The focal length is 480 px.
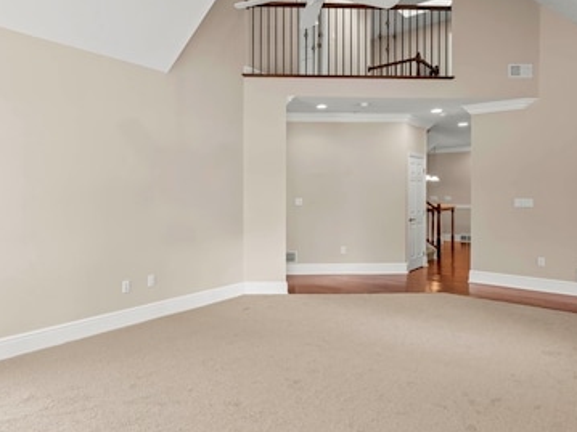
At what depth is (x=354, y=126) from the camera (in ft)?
26.8

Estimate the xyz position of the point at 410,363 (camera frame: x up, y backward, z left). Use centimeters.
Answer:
(-116, -393, -93)

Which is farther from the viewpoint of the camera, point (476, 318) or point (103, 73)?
point (476, 318)

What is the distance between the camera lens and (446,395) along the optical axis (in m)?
3.33

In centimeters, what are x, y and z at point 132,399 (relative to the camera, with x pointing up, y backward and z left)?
(-120, -308, 103)

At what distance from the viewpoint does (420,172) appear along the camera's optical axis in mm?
8929

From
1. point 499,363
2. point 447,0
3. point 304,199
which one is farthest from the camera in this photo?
point 447,0

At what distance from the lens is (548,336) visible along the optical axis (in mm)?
4823

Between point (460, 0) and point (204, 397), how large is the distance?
6.28 m

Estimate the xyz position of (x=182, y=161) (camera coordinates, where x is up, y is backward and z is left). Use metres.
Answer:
(0.63, -5.32, 1.23)

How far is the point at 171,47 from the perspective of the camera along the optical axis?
4.85 m

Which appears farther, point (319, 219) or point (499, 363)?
point (319, 219)

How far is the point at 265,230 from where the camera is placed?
6306 mm

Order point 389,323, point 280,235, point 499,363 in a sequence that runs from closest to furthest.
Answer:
point 499,363, point 389,323, point 280,235

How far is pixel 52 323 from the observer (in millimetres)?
4042

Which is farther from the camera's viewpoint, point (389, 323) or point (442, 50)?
point (442, 50)

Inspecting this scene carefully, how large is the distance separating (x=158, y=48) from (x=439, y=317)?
414 cm

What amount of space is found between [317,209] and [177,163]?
3.43m

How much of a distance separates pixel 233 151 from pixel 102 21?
2.38 metres

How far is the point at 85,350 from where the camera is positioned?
3.95 metres

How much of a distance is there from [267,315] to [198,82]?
279cm

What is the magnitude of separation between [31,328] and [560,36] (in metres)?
7.17

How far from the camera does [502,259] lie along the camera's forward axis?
23.9ft
